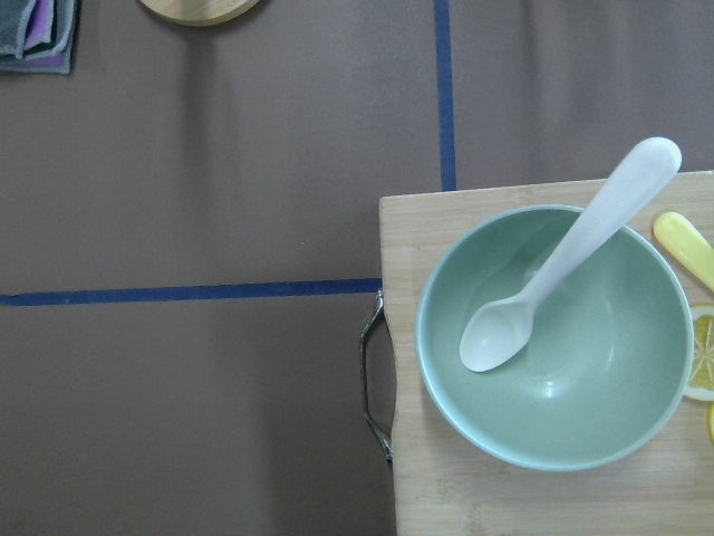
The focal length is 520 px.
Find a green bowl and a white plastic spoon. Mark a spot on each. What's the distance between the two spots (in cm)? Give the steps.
Green bowl: at (596, 382), depth ≈ 29.4 cm
White plastic spoon: at (499, 328), depth ≈ 30.3 cm
Offset in the image plane ≈ 6.1 cm
Depth offset = 30.3 − 29.4 = 0.9 cm
Total distance = √(offset in the image plane² + depth offset²) = √(6.1² + 0.9²) = 6.2 cm
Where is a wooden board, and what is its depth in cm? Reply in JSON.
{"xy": [454, 490], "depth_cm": 33.6}
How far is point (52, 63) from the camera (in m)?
0.40
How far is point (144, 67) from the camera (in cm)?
39.1
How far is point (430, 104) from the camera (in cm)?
36.4
